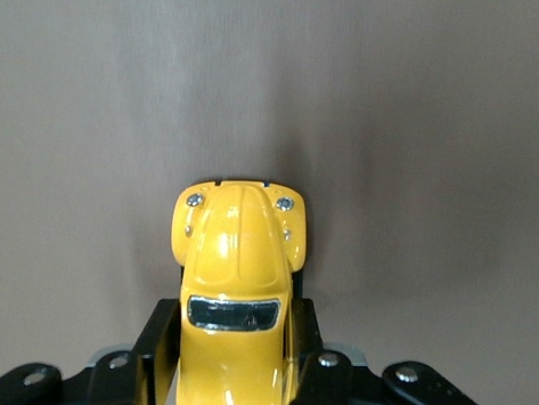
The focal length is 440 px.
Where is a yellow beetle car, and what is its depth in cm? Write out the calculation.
Position in the image: (239, 231)
Edges: (180, 302), (291, 302)
Apparent size = 291 - 180 = 111 px
Physical size ≈ 3.6 cm
Distance from the camera = focal length * physical size / apparent size = 440 * 3.6 / 111 = 14.3 cm
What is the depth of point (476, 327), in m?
0.167
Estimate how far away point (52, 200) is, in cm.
16.9
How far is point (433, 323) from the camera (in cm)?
16.8
